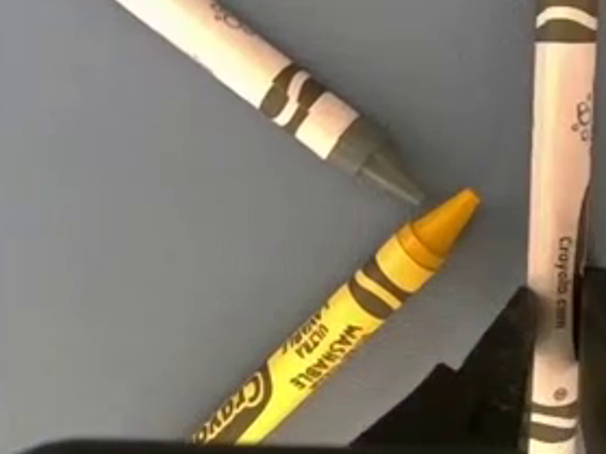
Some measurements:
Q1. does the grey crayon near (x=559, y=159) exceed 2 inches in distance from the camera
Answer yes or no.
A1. yes

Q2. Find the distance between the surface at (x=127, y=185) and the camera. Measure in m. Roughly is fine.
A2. approx. 0.12 meters

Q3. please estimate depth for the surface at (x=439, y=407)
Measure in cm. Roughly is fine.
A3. approx. 6 centimeters

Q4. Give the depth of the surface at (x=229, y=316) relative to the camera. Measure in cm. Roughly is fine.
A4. approx. 13 centimeters

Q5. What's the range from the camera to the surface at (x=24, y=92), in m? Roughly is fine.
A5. approx. 0.12 meters

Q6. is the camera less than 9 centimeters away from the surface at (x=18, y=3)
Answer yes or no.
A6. no

